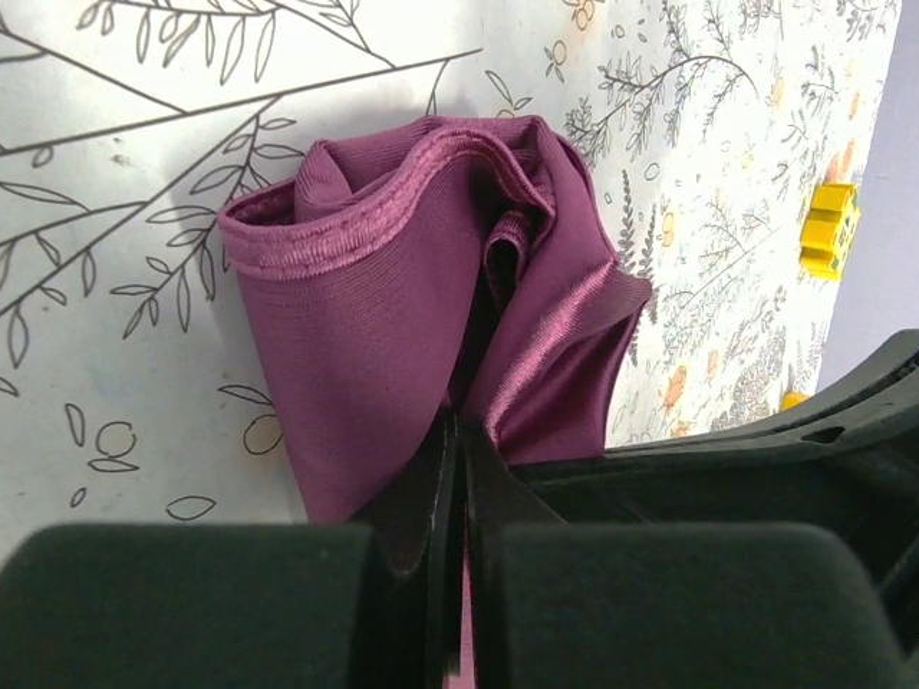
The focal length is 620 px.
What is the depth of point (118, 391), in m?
0.09
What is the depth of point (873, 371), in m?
0.15
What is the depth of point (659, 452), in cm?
14.2
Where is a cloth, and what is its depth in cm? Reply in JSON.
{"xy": [438, 293], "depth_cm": 11.7}
